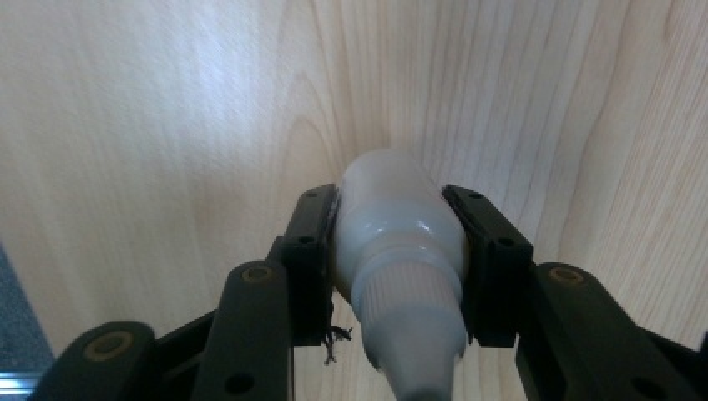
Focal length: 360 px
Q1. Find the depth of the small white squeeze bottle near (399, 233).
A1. 7.7cm

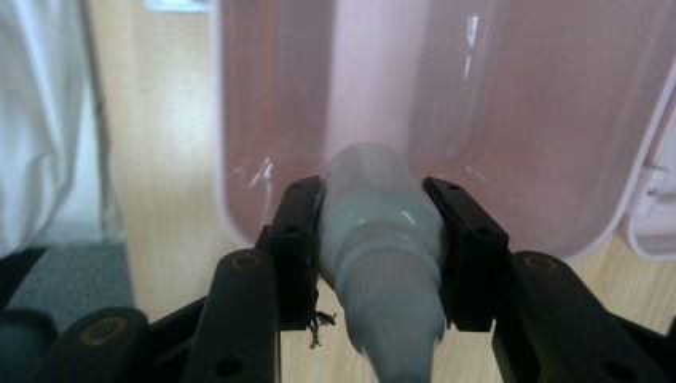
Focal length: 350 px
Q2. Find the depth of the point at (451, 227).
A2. 8.2cm

